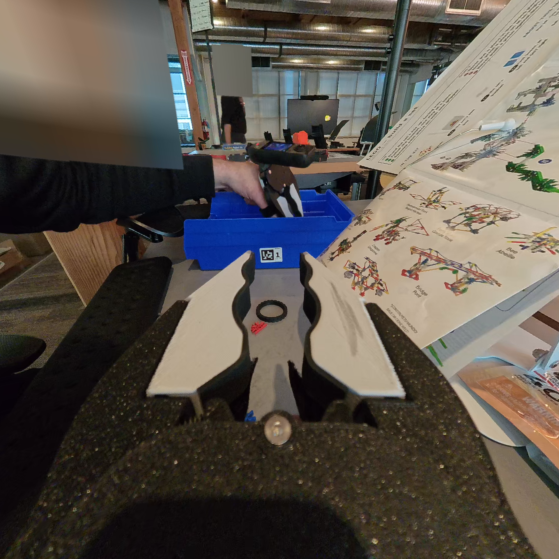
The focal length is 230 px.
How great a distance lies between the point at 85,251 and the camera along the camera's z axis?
26.49 inches

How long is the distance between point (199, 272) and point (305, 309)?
1.193 ft

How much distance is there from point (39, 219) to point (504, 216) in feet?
1.56

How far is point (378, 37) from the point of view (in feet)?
16.19

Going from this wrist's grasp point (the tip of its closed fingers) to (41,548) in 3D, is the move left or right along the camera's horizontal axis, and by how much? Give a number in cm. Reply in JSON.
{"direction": "left", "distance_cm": 4.0}

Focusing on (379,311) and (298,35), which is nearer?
(379,311)

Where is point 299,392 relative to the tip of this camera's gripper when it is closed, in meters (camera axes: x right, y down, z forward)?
(0.020, 0.127, 0.082)

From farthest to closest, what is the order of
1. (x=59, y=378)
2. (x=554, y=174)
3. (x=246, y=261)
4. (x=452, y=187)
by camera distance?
1. (x=59, y=378)
2. (x=452, y=187)
3. (x=554, y=174)
4. (x=246, y=261)

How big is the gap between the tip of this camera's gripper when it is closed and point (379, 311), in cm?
7.8

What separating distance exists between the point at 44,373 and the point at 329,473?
31.3 centimetres

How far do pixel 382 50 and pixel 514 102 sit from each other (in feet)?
22.79

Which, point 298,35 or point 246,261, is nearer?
point 246,261

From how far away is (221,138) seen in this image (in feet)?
8.49

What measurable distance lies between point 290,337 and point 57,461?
0.26 m

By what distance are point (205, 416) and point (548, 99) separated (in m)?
0.35

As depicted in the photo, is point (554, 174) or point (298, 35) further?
point (298, 35)

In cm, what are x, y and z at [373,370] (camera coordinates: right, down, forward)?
(2.8, 2.7, 6.9)

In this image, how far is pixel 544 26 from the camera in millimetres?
249

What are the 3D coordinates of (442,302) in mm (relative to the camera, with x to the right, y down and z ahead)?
(97, 13, 140)

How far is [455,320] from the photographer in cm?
13.0

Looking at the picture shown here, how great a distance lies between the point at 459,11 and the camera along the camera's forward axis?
3.81 m

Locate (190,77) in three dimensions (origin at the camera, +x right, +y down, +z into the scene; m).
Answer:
(-1.553, -3.520, 4.095)

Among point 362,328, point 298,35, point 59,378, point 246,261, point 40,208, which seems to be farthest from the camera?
point 298,35

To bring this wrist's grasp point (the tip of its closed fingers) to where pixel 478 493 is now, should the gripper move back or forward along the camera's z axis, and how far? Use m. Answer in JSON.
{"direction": "back", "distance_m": 0.107}

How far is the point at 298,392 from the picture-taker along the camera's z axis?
23.5cm

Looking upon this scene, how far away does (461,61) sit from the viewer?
323 mm

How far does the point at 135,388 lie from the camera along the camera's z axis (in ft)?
0.21
